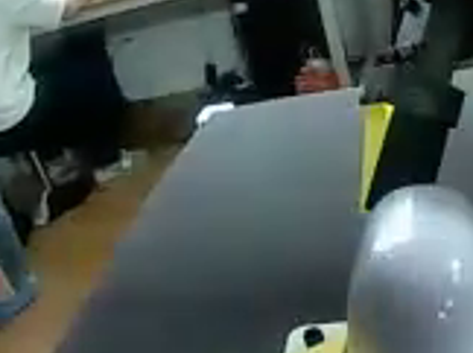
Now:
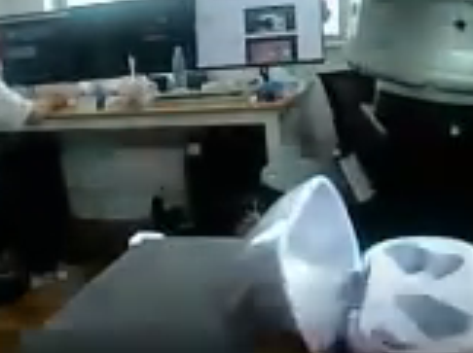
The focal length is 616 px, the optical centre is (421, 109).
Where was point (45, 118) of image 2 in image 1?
[81, 9]
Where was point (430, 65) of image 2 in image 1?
moved
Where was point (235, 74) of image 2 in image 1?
out of view
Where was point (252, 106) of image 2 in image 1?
out of view
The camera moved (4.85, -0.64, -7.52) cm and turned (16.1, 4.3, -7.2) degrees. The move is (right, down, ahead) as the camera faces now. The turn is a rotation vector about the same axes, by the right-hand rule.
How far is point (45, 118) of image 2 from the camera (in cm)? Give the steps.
Same point in image 1: (81, 9)
Lens distortion: too large to triangulate
Estimated depth ≈ 206.1 cm
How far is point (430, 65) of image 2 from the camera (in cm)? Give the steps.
Same point in image 1: it moved, so can't triangulate
Estimated depth ≈ 25.8 cm
